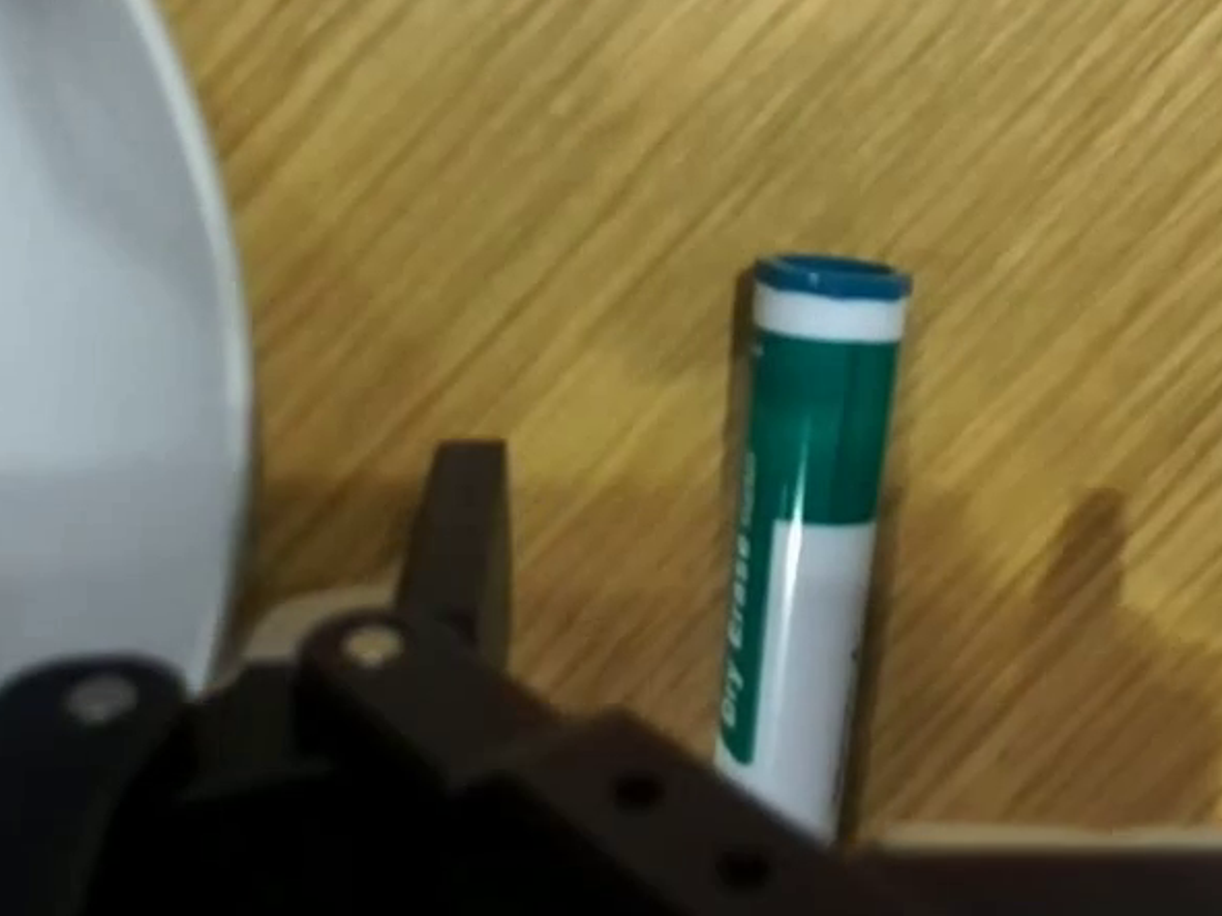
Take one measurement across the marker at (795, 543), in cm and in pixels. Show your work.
Actual size ≈ 1.7 cm
Endpoints: (735, 535), (870, 553)
Size in the image = √((870 - 735)² + (553 - 535)²) = 136 px
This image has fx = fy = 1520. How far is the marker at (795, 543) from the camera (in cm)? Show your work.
Distance = focal length × actual size / size in the image = 1520 × 1.7 / 136 = 19.0 cm
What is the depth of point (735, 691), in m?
0.196
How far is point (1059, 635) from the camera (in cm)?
21.3
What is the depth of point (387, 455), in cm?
19.4
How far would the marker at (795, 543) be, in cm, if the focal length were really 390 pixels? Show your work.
Distance = focal length × actual size / size in the image = 390 × 1.7 / 136 = 4.9 cm
